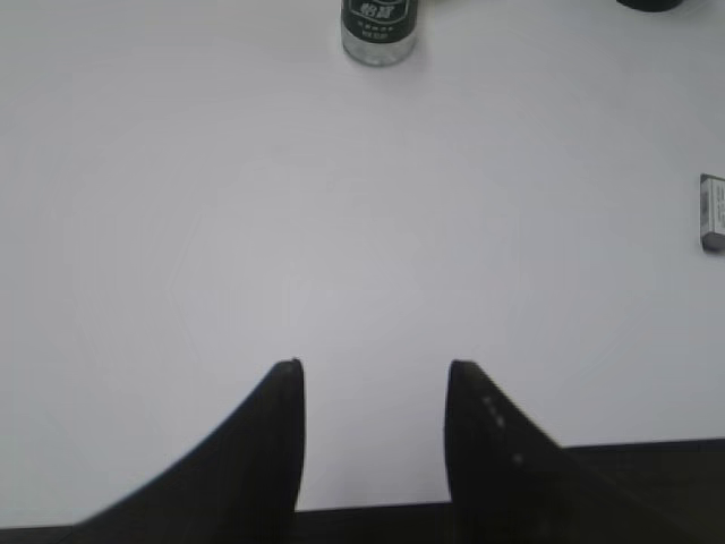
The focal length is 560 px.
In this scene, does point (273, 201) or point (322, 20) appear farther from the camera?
point (322, 20)

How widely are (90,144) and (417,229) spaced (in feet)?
0.77

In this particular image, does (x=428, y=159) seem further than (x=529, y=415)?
Yes

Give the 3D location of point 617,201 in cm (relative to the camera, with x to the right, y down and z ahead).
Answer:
(17.7, -3.5, 39.0)

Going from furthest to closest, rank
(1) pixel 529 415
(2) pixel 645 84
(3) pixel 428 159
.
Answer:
1. (2) pixel 645 84
2. (3) pixel 428 159
3. (1) pixel 529 415

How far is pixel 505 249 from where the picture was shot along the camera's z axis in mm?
369

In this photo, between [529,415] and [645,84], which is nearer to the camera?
[529,415]

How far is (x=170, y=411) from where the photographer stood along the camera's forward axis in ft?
1.02

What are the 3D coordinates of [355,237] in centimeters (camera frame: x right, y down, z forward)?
(-0.5, -1.0, 36.8)

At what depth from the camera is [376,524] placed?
292 mm

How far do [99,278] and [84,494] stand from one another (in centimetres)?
12.4

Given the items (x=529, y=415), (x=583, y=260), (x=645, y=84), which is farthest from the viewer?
(x=645, y=84)

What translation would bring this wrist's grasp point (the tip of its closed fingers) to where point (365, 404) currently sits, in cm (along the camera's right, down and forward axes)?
(-0.1, 5.5, 19.8)

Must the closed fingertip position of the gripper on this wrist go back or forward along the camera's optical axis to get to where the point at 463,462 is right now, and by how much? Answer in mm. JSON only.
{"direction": "back", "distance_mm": 19}

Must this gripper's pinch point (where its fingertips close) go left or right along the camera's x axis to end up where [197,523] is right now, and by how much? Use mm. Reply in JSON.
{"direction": "left", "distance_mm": 21}

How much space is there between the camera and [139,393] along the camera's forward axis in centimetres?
31.6

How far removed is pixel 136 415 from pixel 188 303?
0.227 ft

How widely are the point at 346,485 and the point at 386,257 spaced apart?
13.8 centimetres

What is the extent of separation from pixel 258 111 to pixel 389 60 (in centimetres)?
10.8

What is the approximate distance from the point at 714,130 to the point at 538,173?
0.14 m

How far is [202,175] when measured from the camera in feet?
1.26

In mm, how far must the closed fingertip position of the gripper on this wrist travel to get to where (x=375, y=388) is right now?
208

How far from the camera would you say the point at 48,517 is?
28.5 cm

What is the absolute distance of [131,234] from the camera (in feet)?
1.18

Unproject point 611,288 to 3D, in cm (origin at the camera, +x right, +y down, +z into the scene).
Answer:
(15.9, 2.3, 35.9)

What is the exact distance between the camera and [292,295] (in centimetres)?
34.7

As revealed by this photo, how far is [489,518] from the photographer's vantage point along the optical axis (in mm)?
85
